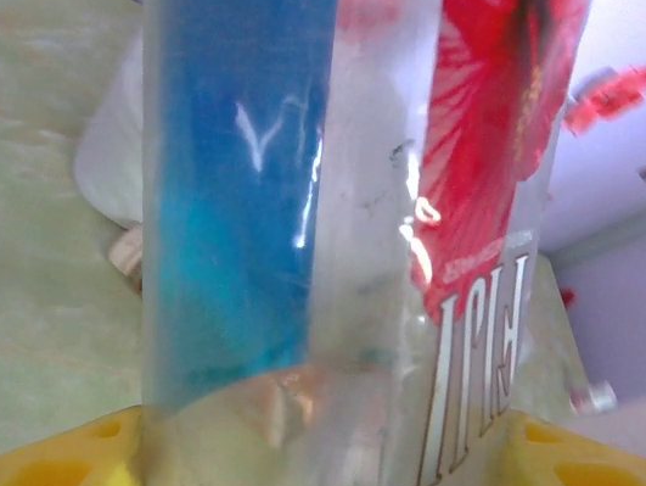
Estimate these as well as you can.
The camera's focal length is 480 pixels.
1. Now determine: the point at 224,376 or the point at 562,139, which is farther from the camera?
the point at 562,139
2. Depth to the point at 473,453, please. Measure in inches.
2.7 inches
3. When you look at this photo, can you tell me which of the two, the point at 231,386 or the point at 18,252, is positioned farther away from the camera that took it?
the point at 18,252
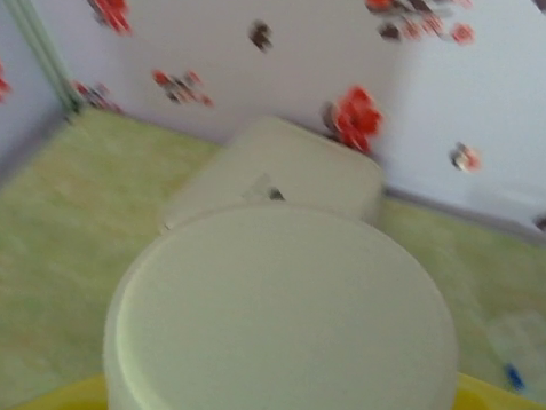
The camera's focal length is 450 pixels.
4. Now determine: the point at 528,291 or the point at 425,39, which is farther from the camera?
the point at 528,291
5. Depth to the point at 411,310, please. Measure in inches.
2.5 inches
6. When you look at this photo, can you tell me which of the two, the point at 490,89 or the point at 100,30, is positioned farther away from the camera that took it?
the point at 100,30
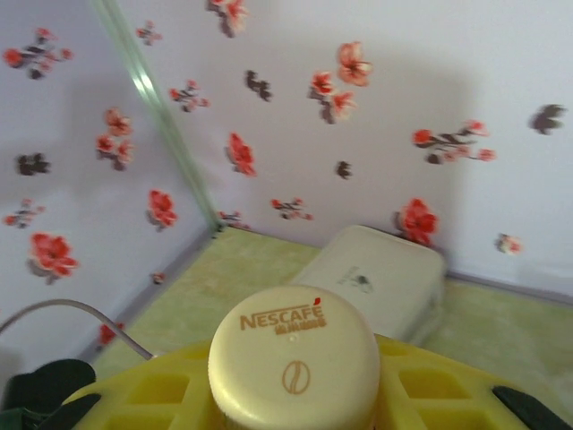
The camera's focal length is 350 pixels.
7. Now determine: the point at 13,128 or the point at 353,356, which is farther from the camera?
the point at 13,128
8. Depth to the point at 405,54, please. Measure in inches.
19.7 inches
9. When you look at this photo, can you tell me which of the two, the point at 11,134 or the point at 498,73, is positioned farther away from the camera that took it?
the point at 11,134
